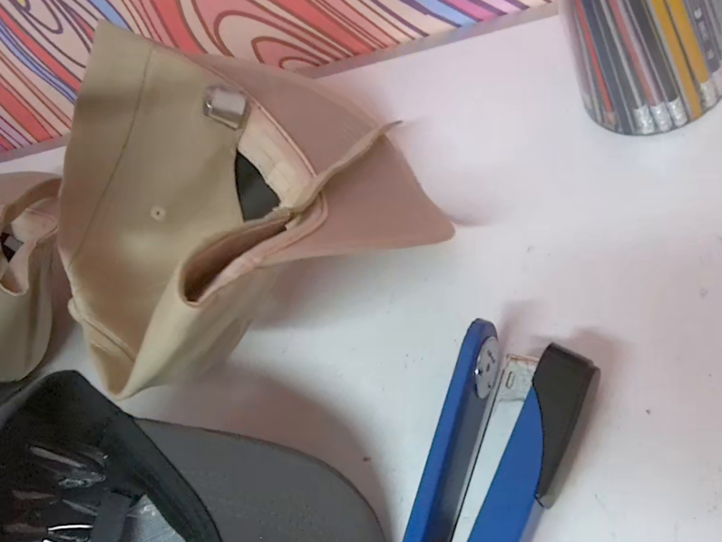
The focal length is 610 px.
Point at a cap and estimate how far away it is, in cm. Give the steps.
Location: (230, 172)
Edge pixels: (59, 243), (338, 98)
Apparent size = √((338 − 59)² + (243 − 98)²) = 314 px
Physical size ≈ 18.1 cm
Depth = focal length × physical size / apparent size = 610 × 18.1 / 314 = 35.2 cm
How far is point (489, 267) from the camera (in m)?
0.356
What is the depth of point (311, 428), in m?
0.356
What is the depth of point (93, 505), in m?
0.318
